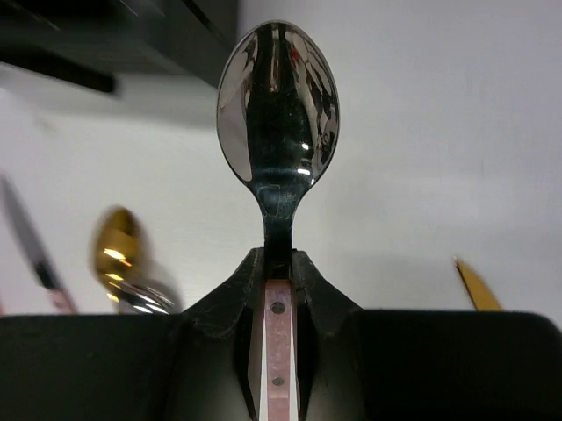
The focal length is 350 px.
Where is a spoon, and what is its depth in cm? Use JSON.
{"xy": [118, 249], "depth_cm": 28.4}
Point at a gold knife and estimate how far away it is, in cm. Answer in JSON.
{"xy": [483, 298], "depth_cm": 25.6}
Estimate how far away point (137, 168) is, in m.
0.285
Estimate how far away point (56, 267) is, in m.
0.308
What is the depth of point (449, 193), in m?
0.252
